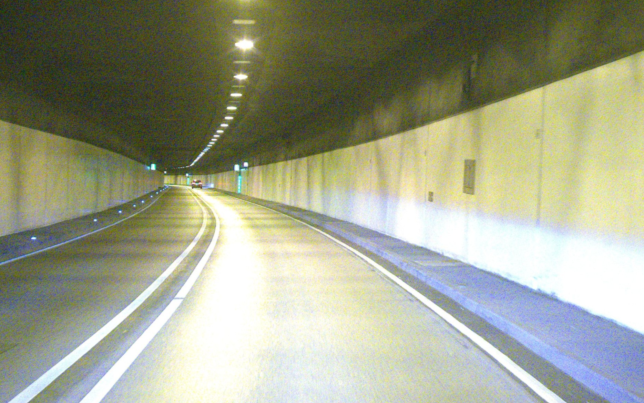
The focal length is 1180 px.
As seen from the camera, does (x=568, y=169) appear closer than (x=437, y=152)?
Yes

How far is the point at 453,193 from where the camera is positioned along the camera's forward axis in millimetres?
22736

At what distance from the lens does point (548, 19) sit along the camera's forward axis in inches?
612

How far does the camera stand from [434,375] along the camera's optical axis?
9385mm

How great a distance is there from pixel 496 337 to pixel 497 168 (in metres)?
6.95

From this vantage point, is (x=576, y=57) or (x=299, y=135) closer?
(x=576, y=57)

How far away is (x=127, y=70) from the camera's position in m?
37.3

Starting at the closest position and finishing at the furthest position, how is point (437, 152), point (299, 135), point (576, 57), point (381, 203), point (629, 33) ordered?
1. point (629, 33)
2. point (576, 57)
3. point (437, 152)
4. point (381, 203)
5. point (299, 135)

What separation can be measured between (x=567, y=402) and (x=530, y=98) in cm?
860

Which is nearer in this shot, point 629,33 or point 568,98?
point 629,33

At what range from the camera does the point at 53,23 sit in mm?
26229

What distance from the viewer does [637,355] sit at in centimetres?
982

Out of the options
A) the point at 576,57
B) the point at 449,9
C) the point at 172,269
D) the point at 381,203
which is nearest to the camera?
the point at 576,57

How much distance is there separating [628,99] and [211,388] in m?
5.51

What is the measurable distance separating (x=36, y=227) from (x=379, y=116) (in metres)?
11.2

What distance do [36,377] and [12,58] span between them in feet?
64.3

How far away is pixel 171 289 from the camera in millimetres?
16521

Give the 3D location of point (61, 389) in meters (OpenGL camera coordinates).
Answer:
(-1.88, -1.35, -8.53)

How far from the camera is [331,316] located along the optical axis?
13.5 meters

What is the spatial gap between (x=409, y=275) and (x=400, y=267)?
6.14ft

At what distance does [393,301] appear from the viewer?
595 inches

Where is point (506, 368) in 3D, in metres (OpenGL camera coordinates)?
(1.52, -1.36, -9.74)

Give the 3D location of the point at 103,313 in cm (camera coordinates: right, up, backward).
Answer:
(-245, -125, -1325)
